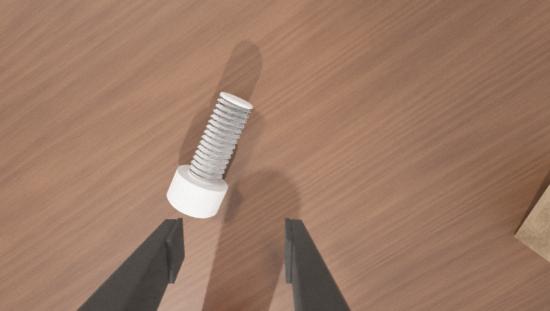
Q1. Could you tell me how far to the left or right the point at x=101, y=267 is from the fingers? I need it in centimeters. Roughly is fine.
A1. Around 8 cm to the left.

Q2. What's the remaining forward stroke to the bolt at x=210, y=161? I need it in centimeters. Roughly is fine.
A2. 5 cm in the pointing direction.

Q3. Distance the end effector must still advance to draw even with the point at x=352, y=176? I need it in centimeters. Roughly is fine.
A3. About 7 cm, forward only.

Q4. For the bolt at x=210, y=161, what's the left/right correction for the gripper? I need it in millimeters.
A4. Around 14 mm to the left.

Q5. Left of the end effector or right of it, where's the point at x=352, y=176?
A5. It's right for the point at x=352, y=176.

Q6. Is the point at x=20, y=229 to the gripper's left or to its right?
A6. That's left.

